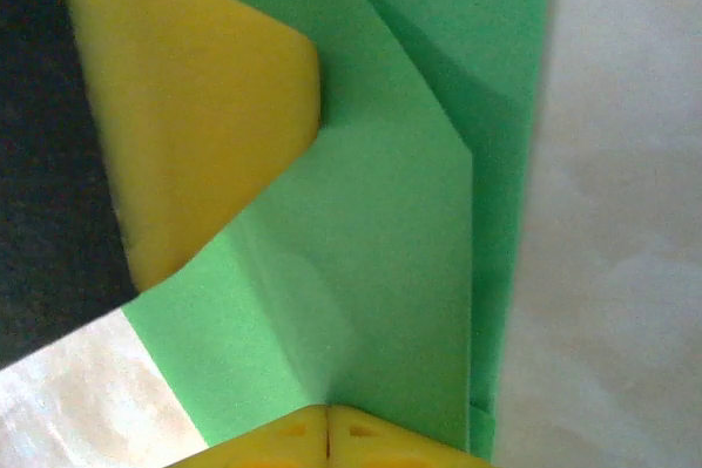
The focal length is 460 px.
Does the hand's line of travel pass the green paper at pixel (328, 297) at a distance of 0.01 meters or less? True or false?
false
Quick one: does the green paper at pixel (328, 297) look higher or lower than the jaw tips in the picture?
higher
